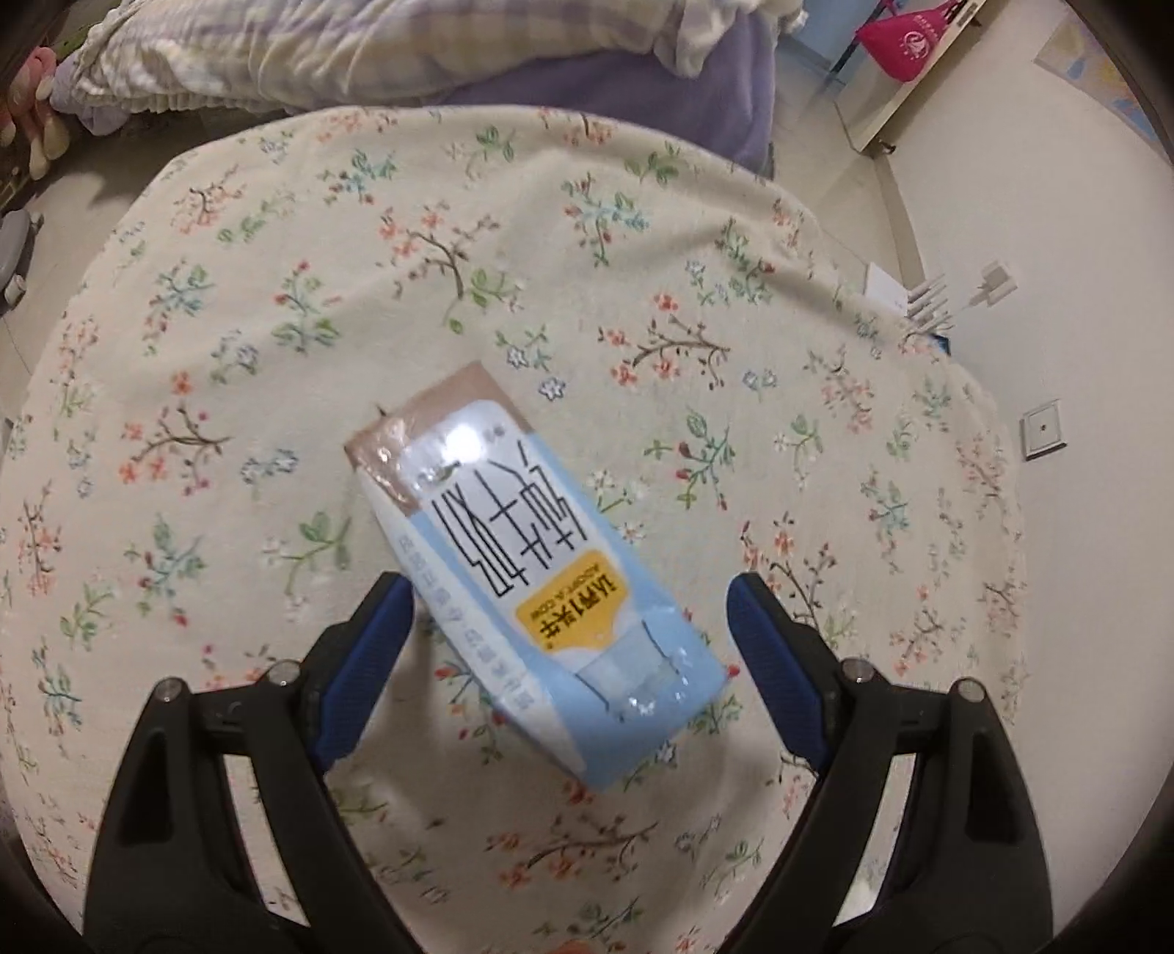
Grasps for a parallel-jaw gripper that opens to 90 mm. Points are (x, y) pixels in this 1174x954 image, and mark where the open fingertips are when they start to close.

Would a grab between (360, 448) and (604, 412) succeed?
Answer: No

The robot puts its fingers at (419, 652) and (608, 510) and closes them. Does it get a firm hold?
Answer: Yes

